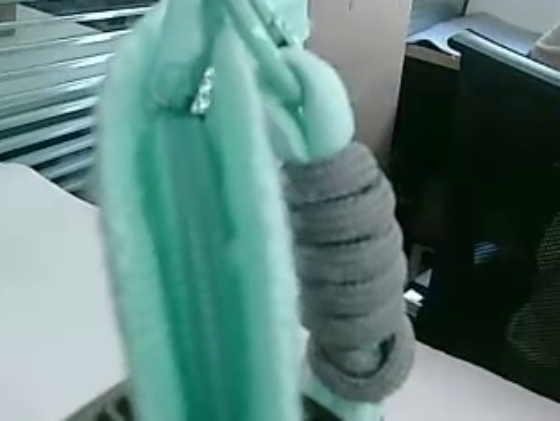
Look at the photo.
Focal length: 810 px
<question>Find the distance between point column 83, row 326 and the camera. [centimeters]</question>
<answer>~44.2 centimetres</answer>
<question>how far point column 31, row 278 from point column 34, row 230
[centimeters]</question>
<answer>~5.4 centimetres</answer>
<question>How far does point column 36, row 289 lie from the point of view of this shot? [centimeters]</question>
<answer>~45.9 centimetres</answer>
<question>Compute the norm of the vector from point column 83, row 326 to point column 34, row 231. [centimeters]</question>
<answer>~9.7 centimetres</answer>
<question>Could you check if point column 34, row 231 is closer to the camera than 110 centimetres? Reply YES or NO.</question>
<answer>YES</answer>
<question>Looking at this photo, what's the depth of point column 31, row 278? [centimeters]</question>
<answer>~46.6 centimetres</answer>
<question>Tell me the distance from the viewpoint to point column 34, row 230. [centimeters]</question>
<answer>~51.1 centimetres</answer>
